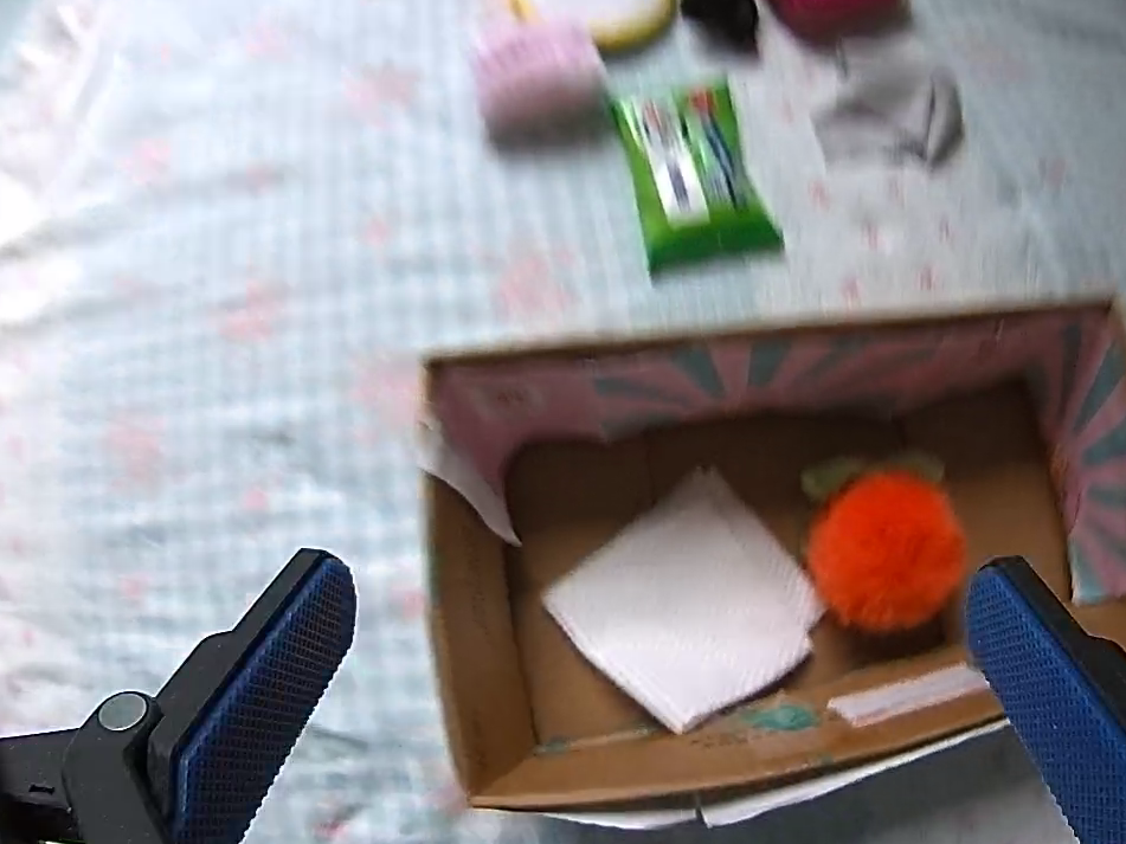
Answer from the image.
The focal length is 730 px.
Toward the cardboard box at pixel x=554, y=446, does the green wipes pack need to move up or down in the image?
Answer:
Down.
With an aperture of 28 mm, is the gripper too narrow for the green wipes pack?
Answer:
Yes.
